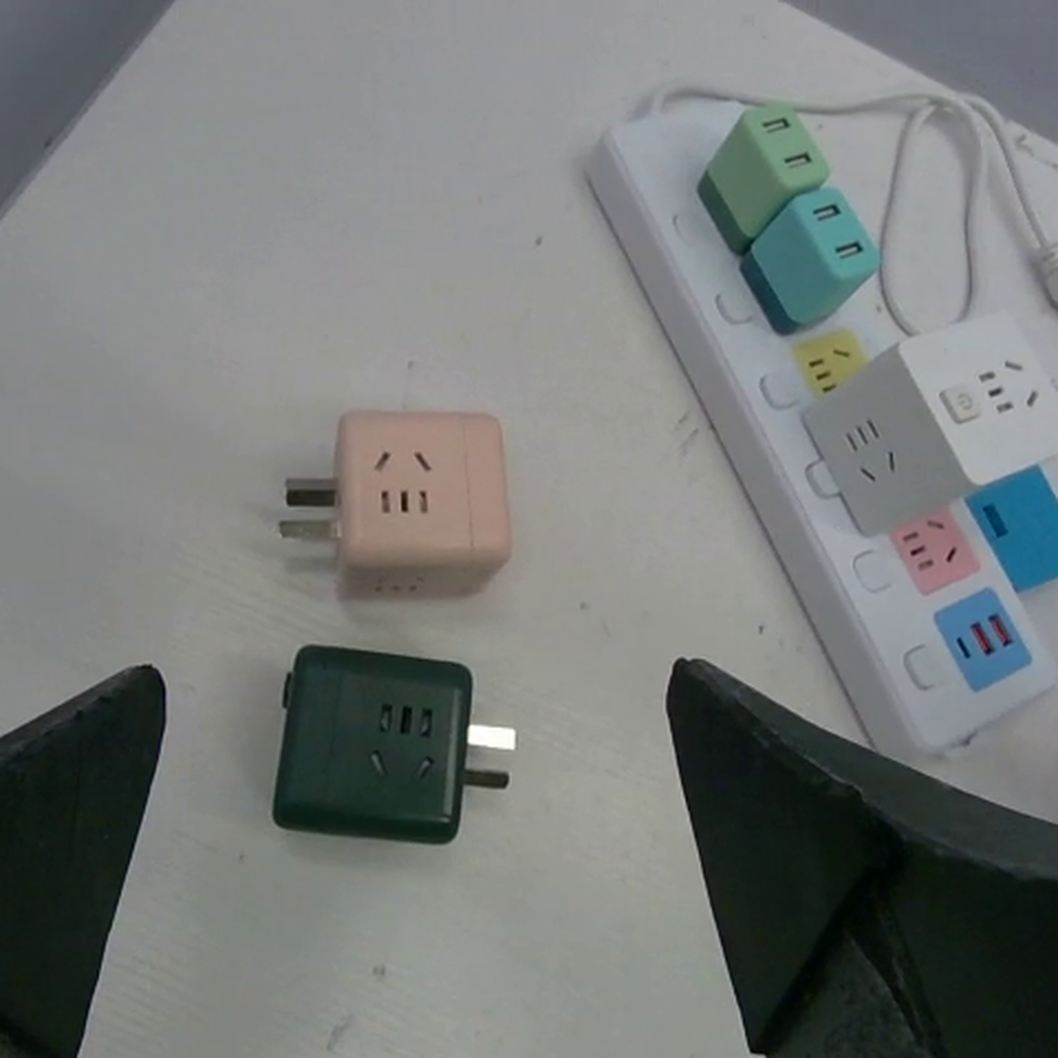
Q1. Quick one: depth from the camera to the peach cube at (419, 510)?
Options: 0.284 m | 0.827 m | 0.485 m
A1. 0.284 m

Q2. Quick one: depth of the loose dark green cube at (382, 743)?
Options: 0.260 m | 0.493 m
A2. 0.260 m

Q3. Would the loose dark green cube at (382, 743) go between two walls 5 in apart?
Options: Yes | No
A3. Yes

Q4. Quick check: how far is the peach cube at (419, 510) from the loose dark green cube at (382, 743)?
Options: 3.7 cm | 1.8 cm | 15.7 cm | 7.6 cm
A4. 7.6 cm

